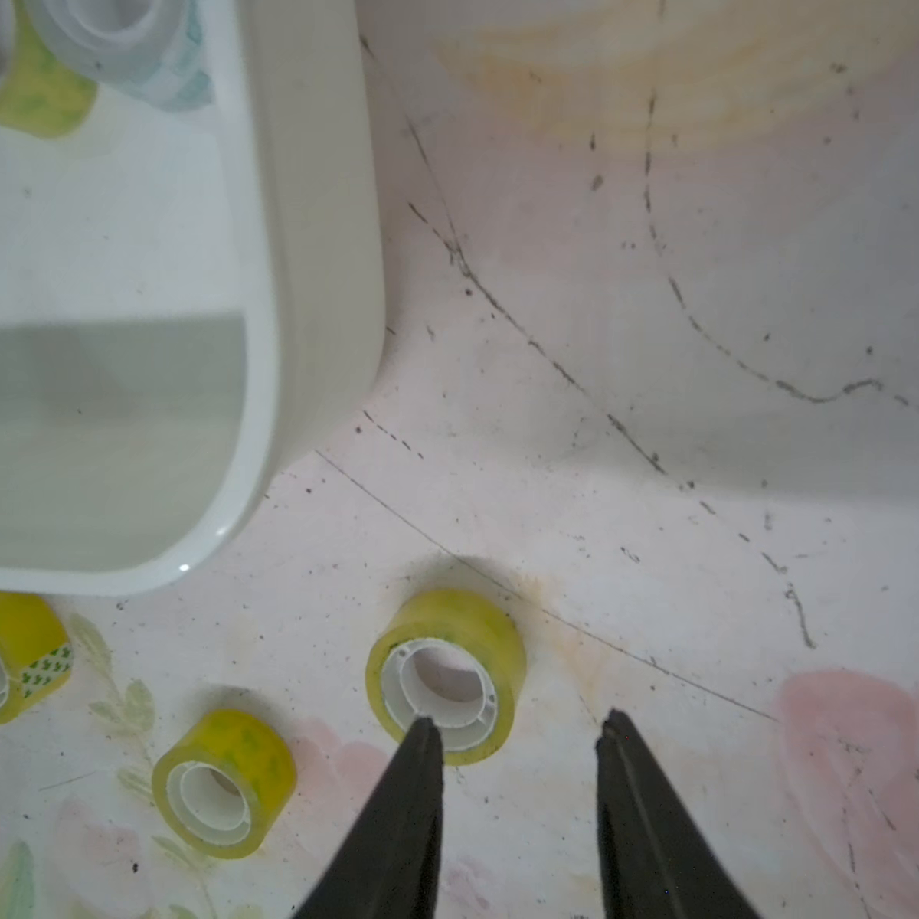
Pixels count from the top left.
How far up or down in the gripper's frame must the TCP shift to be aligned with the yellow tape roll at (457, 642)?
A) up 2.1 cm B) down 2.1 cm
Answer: B
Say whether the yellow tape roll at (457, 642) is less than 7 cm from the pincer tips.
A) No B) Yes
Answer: B
